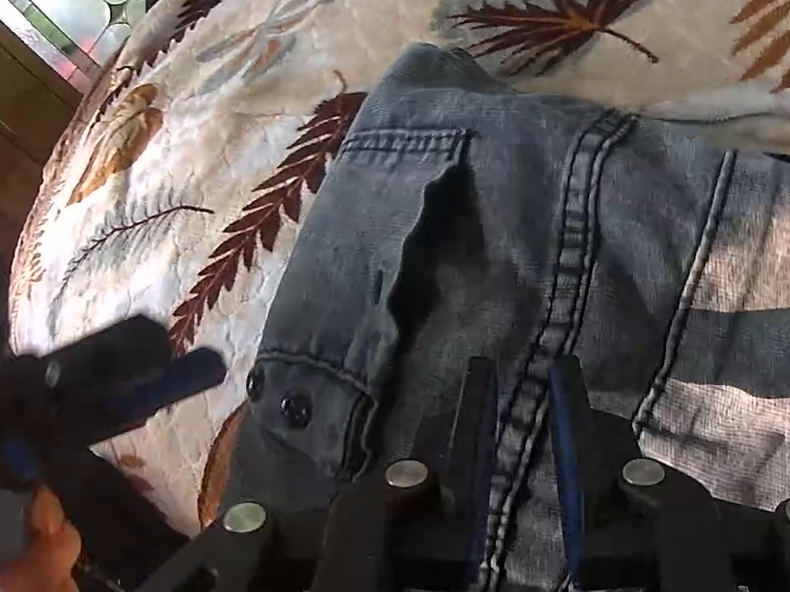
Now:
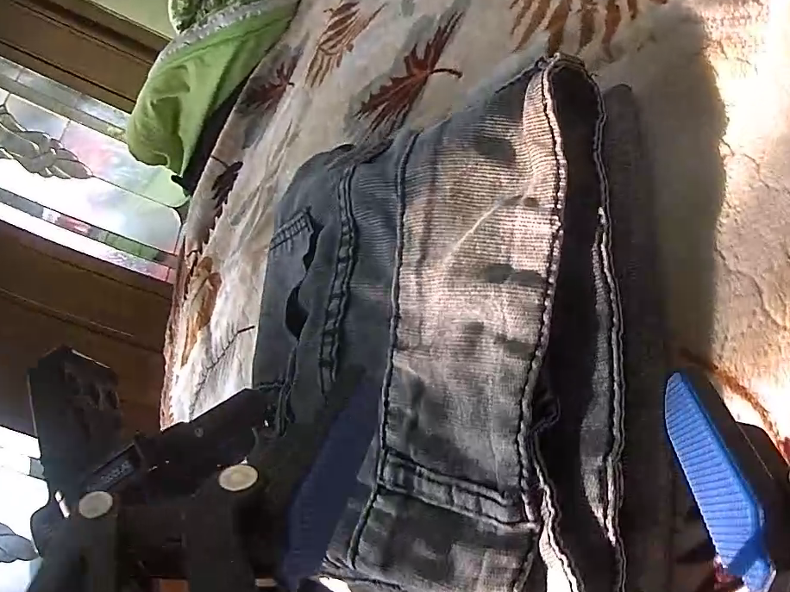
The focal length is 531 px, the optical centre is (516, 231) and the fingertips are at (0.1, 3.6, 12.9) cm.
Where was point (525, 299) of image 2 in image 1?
out of view
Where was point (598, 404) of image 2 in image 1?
out of view
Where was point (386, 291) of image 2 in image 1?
[650, 347]
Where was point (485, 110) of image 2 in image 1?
out of view
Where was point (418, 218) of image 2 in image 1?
[734, 276]
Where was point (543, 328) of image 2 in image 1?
out of view
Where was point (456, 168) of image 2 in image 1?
out of view
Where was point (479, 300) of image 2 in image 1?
out of view
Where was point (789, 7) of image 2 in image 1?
out of view
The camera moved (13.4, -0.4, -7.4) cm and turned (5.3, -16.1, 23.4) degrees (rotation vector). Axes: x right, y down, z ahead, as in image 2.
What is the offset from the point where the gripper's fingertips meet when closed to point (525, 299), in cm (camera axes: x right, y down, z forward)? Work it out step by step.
In image 1: out of view, so can't triangulate
Depth by eye ≈ 16.0 cm
Right of the camera = (x - centre x) * depth / focal length = (525 - 516) * 16.0 / 531 = 0.3 cm
Down from the camera = (y - centre y) * depth / focal length = (299 - 231) * 16.0 / 531 = 2.0 cm
Offset = (right, down, depth) - fingertips = (0.3, 2.0, 16.0) - (0.1, 3.6, 12.9) = (0.2, -1.6, 3.1) cm
If I closed now, would that point be between the fingertips? no
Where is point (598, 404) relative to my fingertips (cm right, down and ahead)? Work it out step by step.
In image 1: out of view, so can't triangulate
Depth by eye ≈ 14.3 cm
Right of the camera ≈ 2.3 cm
Down from the camera ≈ 4.9 cm
Offset = (right, down, depth) - fingertips = (2.3, 4.9, 14.3) - (0.1, 3.6, 12.9) = (2.2, 1.3, 1.4) cm
If I closed now, would that point be between the fingertips? maybe
